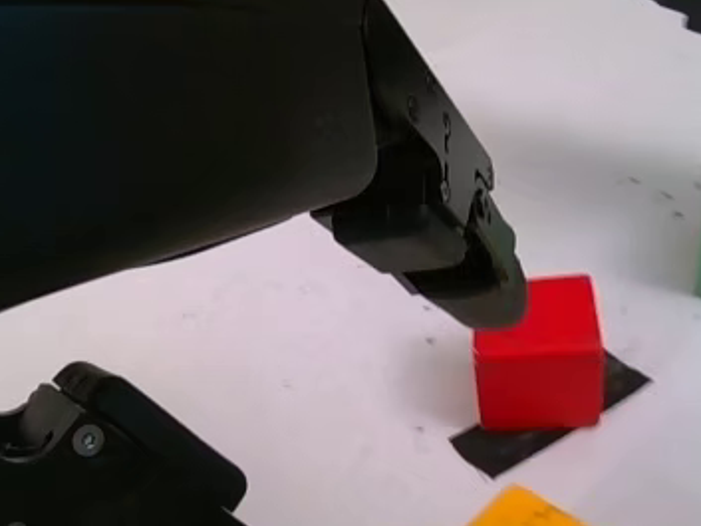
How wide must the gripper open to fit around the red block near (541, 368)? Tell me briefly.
The red block near (541, 368) is roughly 4.6 centimetres across.
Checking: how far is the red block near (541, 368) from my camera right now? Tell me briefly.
The distance between the lens and the red block near (541, 368) is 29.6 centimetres.
